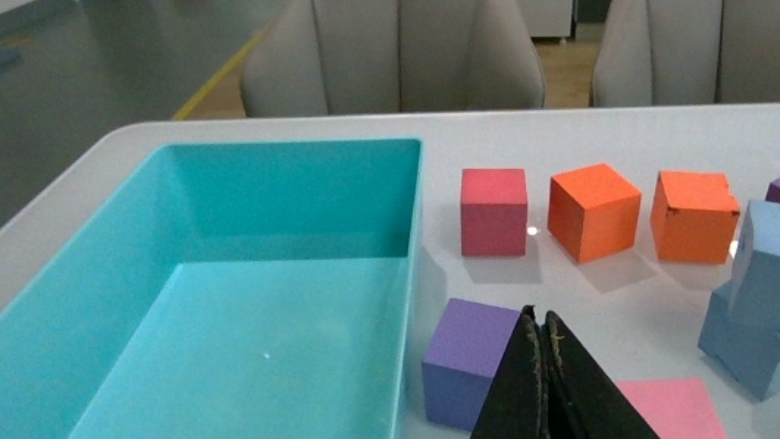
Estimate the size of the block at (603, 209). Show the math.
Real span ≈ 8.6 cm
Edge pixels: (548, 224), (639, 200)
Span in the image = √((639 − 548)² + (224 − 200)²) = 94 px
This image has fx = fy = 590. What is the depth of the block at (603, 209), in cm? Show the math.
Depth = focal length × real span ÷ span in the image = 590 × 8.6 ÷ 94 = 54.0 cm
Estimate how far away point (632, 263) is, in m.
0.529
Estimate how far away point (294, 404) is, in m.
0.406
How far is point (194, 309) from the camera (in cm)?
48.7
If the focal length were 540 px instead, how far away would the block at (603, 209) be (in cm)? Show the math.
Depth = focal length × real span ÷ span in the image = 540 × 8.6 ÷ 94 = 49.4 cm
